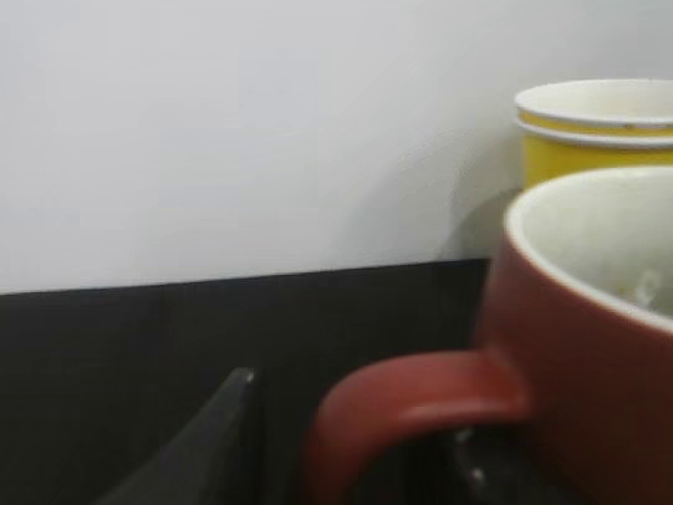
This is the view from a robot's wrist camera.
[request] depth from camera for the point at (x=443, y=69)
Round it.
[reply] 26 cm
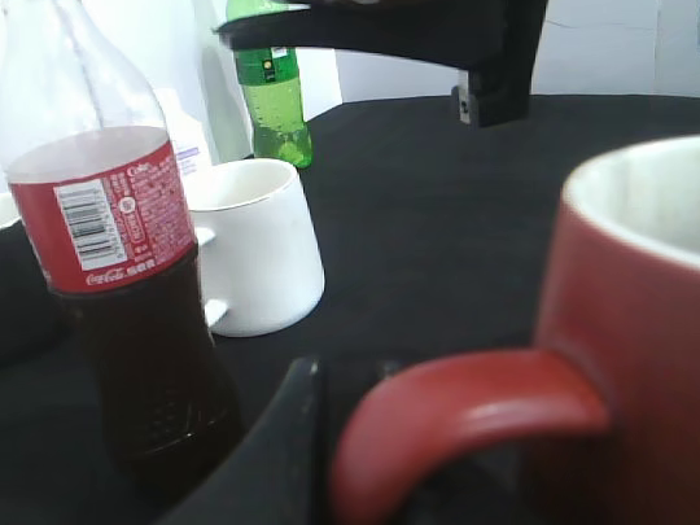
[request] depth from camera for the point at (x=367, y=226)
Round it.
[reply] 48 cm
